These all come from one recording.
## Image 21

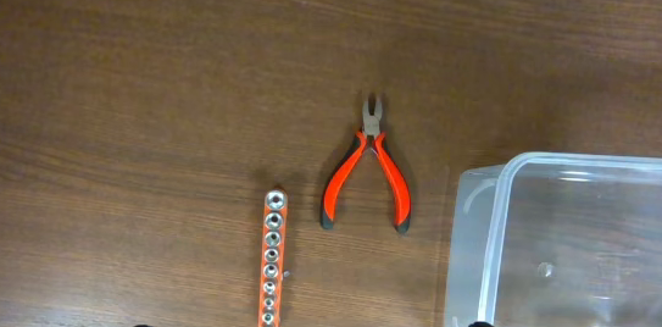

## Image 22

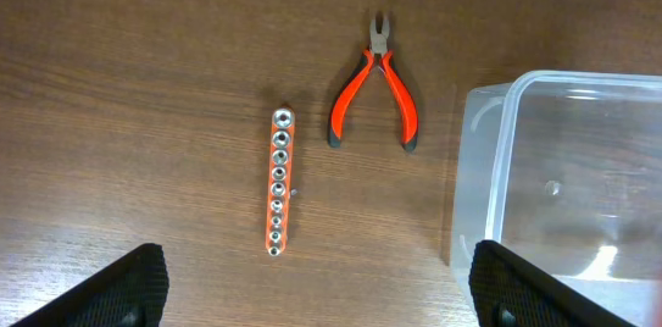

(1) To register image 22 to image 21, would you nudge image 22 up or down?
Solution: down
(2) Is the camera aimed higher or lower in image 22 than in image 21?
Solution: lower
